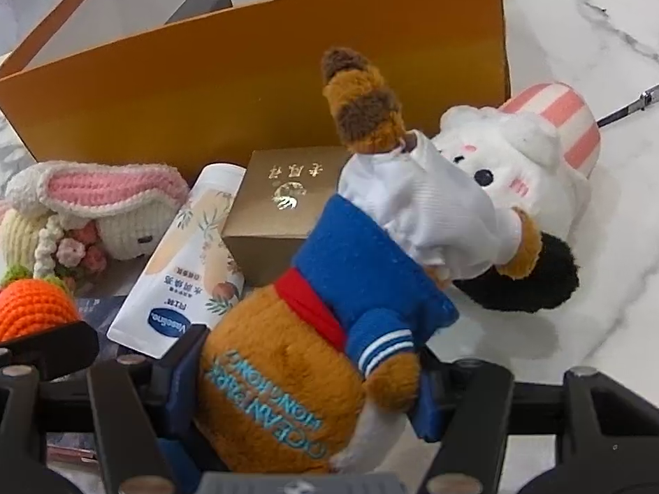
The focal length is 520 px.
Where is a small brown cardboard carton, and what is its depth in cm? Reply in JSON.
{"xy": [285, 189], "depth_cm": 22.1}
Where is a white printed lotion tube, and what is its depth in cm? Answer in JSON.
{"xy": [192, 280], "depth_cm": 22.6}
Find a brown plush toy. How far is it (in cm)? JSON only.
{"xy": [309, 375], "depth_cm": 10.2}
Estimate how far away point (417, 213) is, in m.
0.106
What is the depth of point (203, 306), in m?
0.222
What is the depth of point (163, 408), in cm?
9.2
